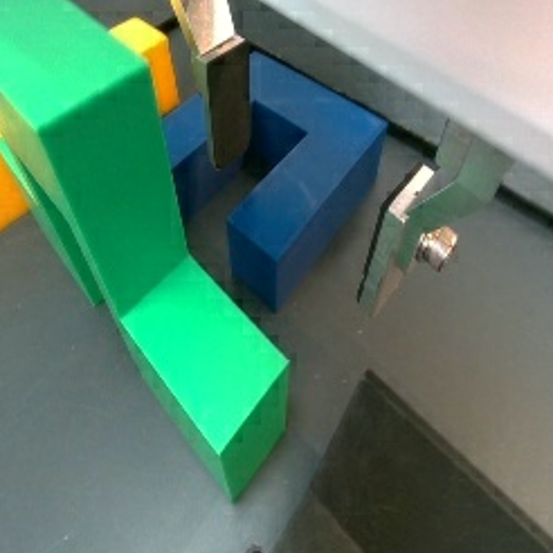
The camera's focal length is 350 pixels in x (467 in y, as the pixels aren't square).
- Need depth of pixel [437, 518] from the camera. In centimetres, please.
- 10.6 cm.
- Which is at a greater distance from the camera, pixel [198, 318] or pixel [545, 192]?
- Pixel [545, 192].
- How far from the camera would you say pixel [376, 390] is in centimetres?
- 11.4 cm.
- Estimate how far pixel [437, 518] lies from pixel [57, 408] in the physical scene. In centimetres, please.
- 15.0 cm.
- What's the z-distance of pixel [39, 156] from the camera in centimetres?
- 8.6 cm.
